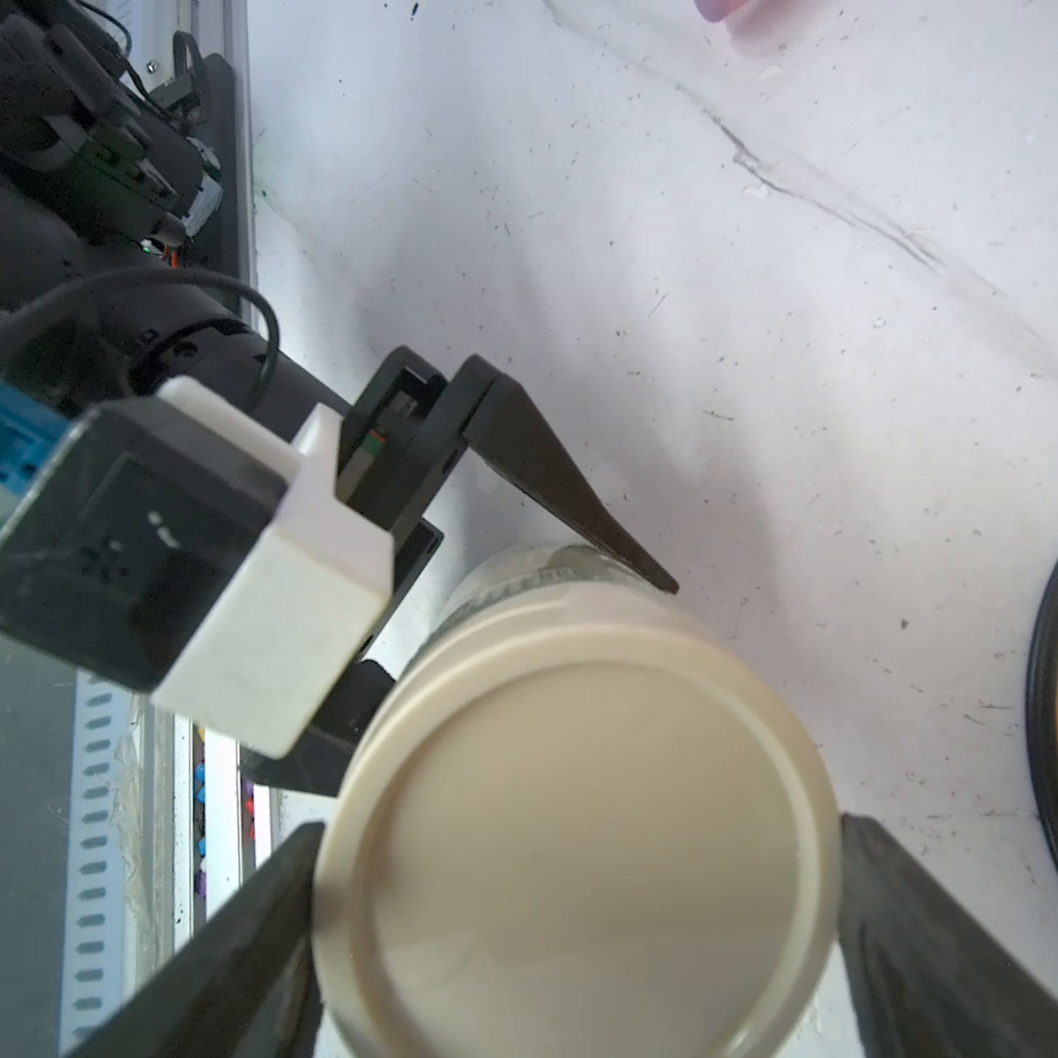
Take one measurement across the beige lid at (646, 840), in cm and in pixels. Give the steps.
True size ≈ 7.1 cm
Endpoints: (325, 840), (837, 840)
Size in the image = 837 - 325 = 512 px
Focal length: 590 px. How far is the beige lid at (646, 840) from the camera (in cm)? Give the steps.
Depth = focal length × true size / size in the image = 590 × 7.1 / 512 = 8.2 cm
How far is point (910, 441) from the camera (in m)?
0.213
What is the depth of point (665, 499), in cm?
23.8
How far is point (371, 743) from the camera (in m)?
0.084
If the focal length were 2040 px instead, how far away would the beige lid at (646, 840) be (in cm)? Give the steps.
Depth = focal length × true size / size in the image = 2040 × 7.1 / 512 = 28.3 cm
